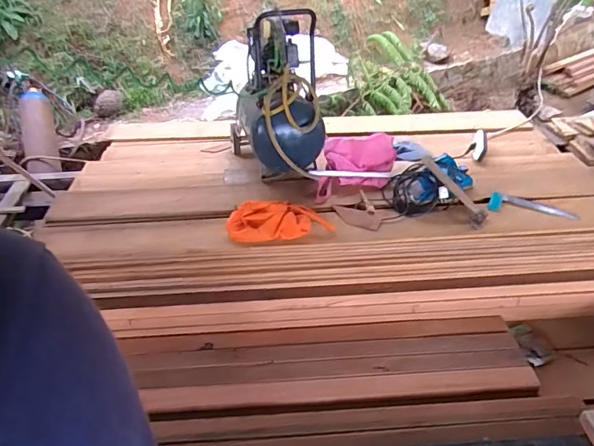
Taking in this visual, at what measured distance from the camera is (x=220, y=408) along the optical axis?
143.7 cm

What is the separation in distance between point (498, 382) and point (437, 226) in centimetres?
55.1

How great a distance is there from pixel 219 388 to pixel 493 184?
134.0 centimetres

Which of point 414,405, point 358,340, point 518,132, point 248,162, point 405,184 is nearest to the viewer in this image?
point 414,405

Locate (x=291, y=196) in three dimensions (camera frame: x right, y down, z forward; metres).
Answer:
(-0.022, -0.108, 1.853)

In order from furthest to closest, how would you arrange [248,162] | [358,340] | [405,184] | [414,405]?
[248,162] → [405,184] → [358,340] → [414,405]

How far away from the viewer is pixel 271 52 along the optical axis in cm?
174.0

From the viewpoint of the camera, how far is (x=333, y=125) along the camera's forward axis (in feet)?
8.434

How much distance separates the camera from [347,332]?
65.48 inches

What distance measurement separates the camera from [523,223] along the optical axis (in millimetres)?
1734

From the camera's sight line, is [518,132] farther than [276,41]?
Yes

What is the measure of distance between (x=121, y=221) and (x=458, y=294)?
130.4 cm

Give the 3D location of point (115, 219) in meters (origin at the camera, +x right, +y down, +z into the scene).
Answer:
(-0.714, -0.012, 1.770)

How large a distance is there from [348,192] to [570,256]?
84.5 centimetres

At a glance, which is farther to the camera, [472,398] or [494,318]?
[494,318]

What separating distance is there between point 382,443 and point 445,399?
0.264 m

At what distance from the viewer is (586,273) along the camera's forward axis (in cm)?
173.4

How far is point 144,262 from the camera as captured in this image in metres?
1.616

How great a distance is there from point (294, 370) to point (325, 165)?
0.825 meters

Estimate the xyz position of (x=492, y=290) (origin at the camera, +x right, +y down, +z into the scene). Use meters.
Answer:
(0.714, 0.249, 1.713)

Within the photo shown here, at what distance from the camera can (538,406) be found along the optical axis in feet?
4.709

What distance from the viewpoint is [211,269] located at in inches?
64.71

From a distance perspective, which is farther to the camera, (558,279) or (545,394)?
(558,279)
